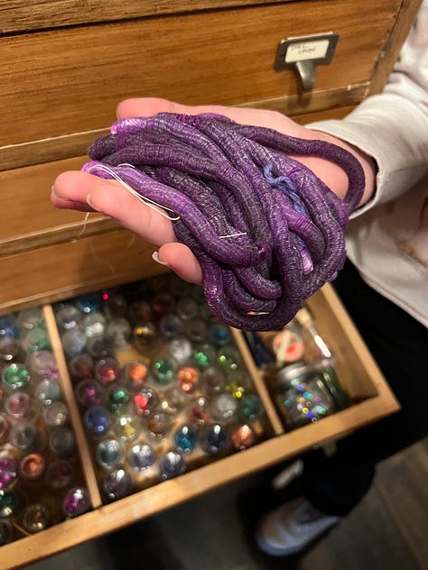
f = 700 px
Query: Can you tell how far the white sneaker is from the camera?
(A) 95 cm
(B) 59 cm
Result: A
